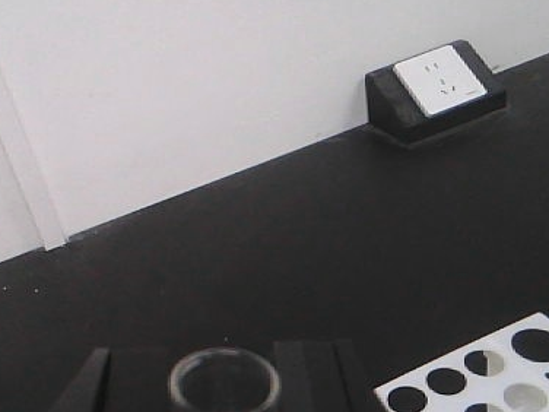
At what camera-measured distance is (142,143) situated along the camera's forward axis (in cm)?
82.7

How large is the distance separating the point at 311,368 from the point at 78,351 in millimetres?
582

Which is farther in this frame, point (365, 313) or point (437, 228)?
point (437, 228)

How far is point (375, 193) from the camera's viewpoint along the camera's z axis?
2.659ft

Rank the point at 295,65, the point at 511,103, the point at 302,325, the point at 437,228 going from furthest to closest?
the point at 511,103 → the point at 295,65 → the point at 437,228 → the point at 302,325

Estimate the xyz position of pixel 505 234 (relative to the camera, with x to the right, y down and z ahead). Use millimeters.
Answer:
(221, 28, 713)

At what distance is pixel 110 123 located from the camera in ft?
2.62

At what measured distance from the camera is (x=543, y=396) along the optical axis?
0.42m

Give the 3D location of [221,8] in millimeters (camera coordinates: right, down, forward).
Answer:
(-59, -219, 802)

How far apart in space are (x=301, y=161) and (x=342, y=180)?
7.4 centimetres

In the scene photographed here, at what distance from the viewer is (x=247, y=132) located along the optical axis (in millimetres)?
884

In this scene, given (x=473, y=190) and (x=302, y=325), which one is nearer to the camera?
(x=302, y=325)

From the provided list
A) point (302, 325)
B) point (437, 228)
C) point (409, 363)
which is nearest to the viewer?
point (409, 363)

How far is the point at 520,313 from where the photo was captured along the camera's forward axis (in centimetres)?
61.9

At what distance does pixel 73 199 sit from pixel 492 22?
58.9cm

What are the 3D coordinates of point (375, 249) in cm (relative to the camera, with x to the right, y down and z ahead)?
(10.0, 4.3, 72.4)

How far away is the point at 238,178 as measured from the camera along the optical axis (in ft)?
2.91

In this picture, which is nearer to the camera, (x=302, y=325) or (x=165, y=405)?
(x=165, y=405)

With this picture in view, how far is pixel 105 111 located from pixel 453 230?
38.9cm

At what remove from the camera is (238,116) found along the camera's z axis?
2.853 ft

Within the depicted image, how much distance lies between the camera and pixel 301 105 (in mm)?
904

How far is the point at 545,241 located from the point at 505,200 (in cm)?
7.8

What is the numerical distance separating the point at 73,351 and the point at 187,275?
13.8 cm
